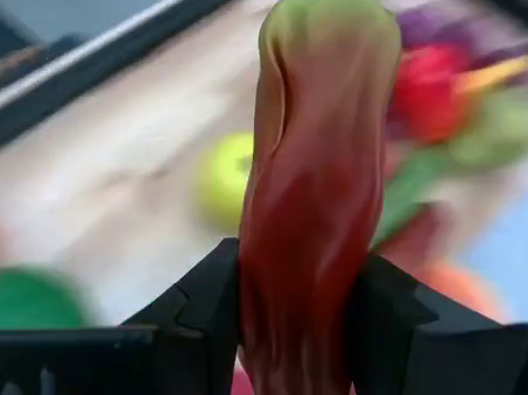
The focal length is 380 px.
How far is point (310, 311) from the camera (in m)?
0.079
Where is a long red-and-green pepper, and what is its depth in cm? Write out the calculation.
Position in the image: (319, 150)
Edge pixels: (248, 185), (382, 199)
Size in the image = sqrt((382 - 248)**2 + (199 - 185)**2) = 135 px
Real size ~ 2.9 cm
Distance from the camera = focal length * real size / size in the image = 380 * 2.9 / 135 = 8.2 cm
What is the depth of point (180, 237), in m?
0.289
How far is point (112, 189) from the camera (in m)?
0.294
